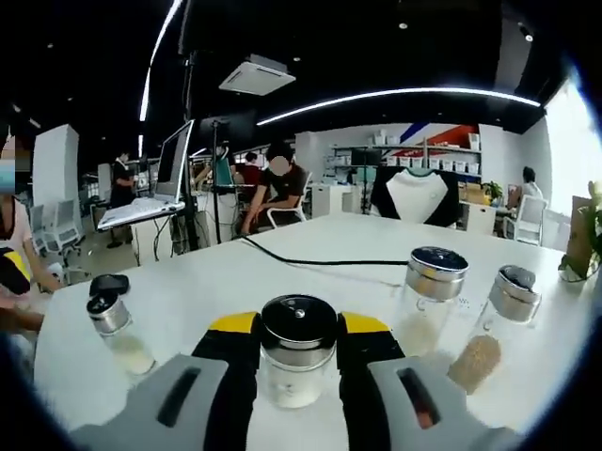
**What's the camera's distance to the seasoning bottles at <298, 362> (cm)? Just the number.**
9

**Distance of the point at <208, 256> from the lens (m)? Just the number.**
0.46

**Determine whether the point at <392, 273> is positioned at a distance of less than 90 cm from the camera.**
yes

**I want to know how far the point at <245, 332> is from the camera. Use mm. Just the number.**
79

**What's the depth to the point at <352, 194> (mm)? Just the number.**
3857

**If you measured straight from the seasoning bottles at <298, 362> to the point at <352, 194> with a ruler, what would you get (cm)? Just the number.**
399

